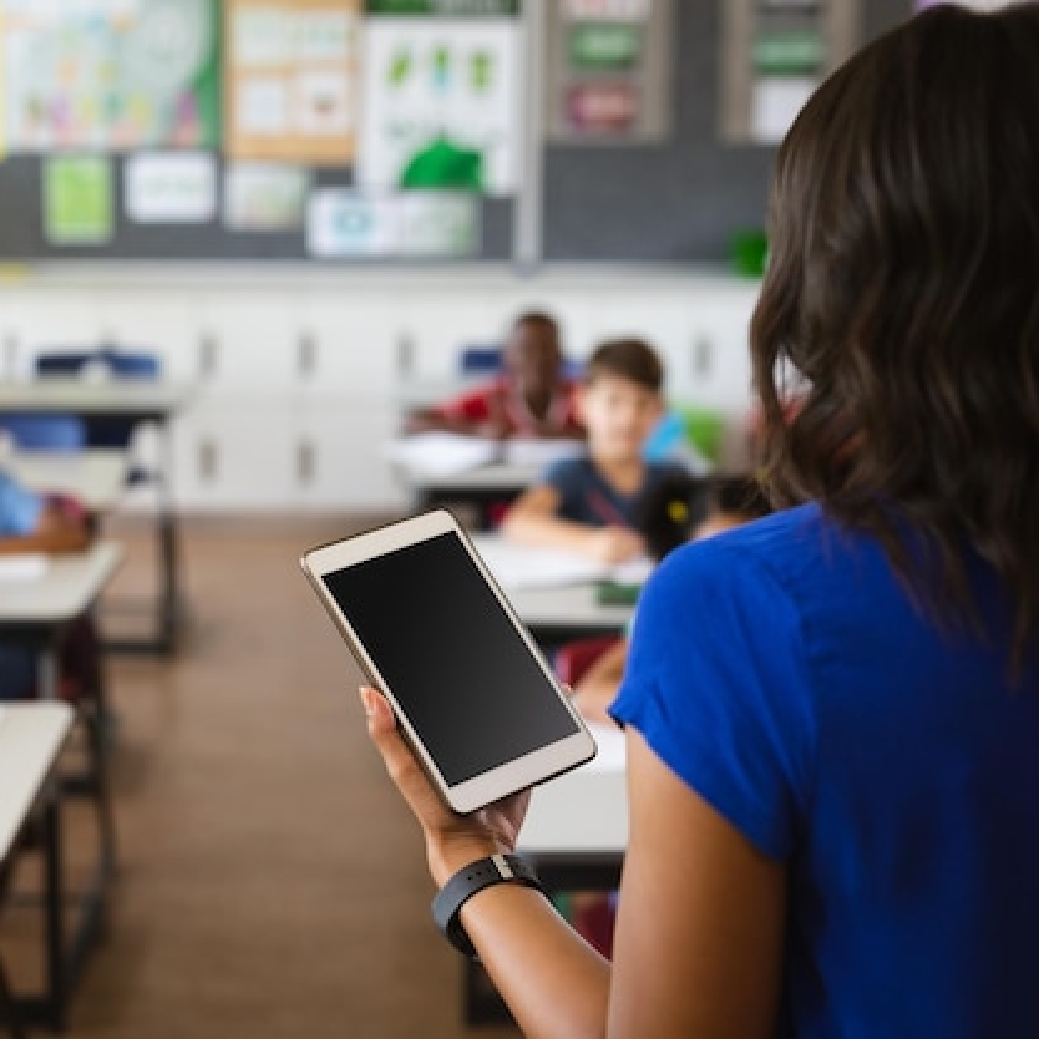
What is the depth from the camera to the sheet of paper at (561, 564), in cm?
369.7
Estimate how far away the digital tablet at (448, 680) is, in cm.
130.7
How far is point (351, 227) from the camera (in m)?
7.566
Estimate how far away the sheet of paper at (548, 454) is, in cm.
482.0
